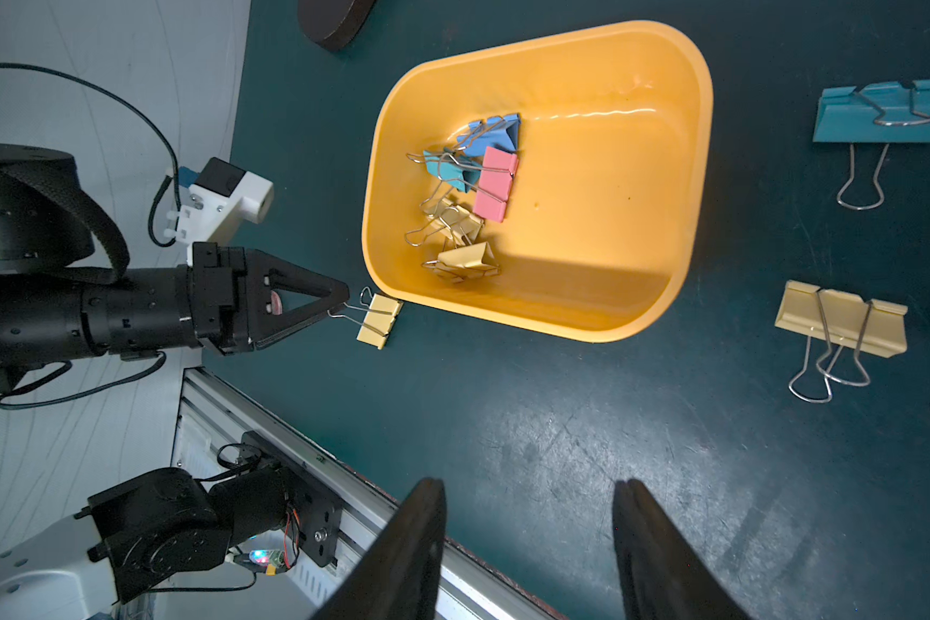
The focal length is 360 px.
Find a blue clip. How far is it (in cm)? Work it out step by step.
Location: (898, 111)
Endpoints: (885, 82), (887, 142)
Span in pixels = sqrt((887 - 885)^2 + (142 - 82)^2) = 60 px
Actual span ≈ 3.0 cm
Distance from the camera = focal length * actual span / span in pixels = 360 * 3.0 / 60 = 18.0 cm
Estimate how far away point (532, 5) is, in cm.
30.7
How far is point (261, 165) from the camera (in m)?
0.503
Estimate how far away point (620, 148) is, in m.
0.260
